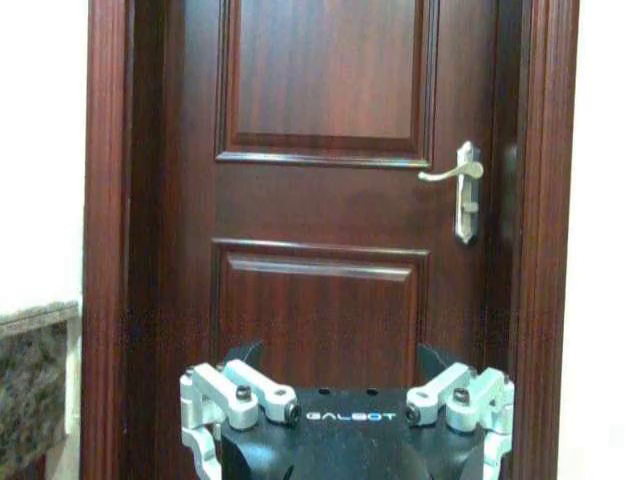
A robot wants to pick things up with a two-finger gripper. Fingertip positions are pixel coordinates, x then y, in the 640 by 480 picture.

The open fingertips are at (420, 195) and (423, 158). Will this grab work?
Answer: No

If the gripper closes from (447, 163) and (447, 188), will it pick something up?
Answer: Yes

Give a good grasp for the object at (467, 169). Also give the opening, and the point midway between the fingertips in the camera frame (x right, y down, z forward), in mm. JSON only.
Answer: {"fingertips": [[445, 166], [446, 187]], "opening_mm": 31, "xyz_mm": [234, -99, 626]}

